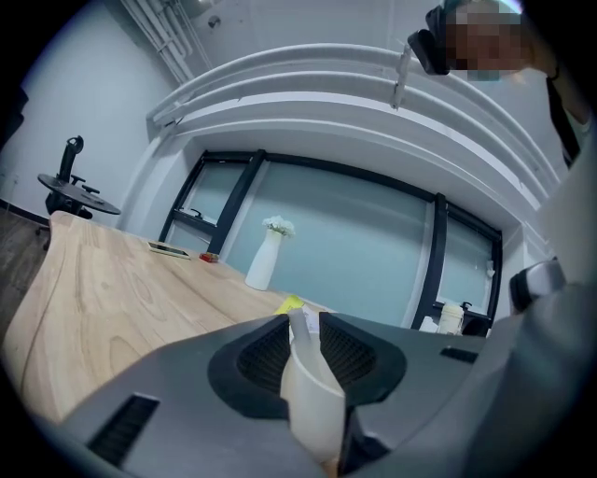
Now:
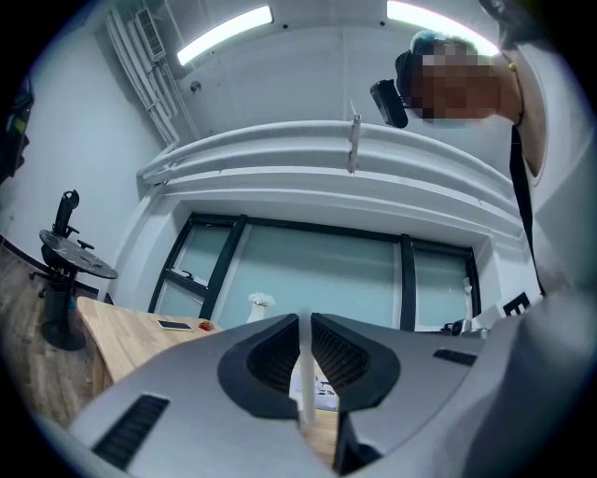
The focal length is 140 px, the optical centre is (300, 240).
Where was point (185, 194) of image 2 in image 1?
[198, 131]
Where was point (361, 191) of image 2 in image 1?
[401, 134]
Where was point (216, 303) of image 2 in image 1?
[225, 242]
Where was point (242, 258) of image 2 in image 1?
[257, 195]
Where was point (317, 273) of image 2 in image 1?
[340, 217]
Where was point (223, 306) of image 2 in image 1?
[232, 245]
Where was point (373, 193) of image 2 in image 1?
[414, 139]
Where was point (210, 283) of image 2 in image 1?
[219, 221]
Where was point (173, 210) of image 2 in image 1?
[183, 148]
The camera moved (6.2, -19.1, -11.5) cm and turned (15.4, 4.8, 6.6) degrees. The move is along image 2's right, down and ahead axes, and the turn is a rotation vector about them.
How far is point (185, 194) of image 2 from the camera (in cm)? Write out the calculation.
Match in image 1: (198, 131)
Lens distortion: too large to triangulate
Estimated depth ≈ 146.6 cm
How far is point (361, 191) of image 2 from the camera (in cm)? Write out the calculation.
Match in image 1: (401, 134)
Lens distortion: too large to triangulate
Estimated depth ≈ 107.9 cm
